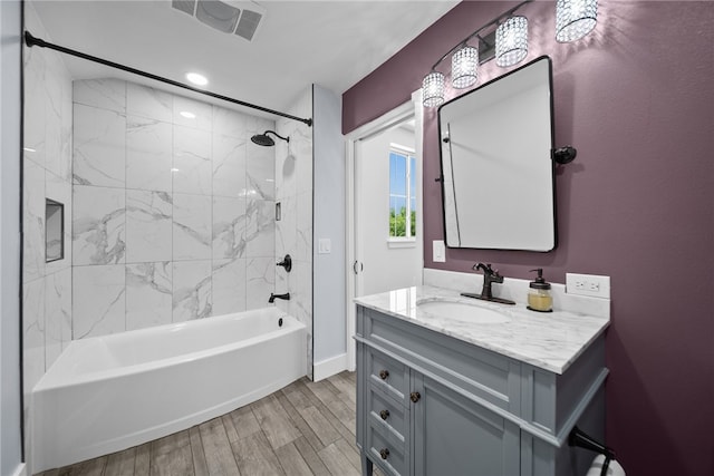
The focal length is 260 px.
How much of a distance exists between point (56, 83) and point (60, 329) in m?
1.62

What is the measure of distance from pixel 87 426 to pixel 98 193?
1.64 metres

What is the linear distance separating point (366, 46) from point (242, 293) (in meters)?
2.49

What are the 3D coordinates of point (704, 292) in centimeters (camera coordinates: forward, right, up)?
(82, 108, -17)

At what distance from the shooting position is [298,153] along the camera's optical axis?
2.47 meters

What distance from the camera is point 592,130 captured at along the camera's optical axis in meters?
1.03

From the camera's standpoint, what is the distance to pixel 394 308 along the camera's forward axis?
44.9 inches

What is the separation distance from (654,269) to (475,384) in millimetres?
748

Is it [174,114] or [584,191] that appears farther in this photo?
[174,114]

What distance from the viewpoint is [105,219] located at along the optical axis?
2113mm

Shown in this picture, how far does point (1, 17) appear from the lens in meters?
1.07

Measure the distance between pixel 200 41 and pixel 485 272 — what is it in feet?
7.39

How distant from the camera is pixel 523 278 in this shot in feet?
4.06

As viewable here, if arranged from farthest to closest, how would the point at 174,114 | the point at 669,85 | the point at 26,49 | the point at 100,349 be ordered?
1. the point at 174,114
2. the point at 100,349
3. the point at 26,49
4. the point at 669,85

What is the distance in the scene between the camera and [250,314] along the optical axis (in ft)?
9.00

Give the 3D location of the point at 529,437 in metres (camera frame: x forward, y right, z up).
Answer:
(0.70, 0.46, -0.53)

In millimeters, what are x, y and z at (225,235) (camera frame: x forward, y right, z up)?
(2670, -1336, 23)

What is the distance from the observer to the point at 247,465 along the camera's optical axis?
4.63ft

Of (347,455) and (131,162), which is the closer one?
(347,455)

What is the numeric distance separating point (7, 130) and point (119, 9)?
0.91 metres

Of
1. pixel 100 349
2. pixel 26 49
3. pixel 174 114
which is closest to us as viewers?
pixel 26 49

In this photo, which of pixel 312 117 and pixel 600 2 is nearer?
pixel 600 2

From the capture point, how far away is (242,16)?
1501mm
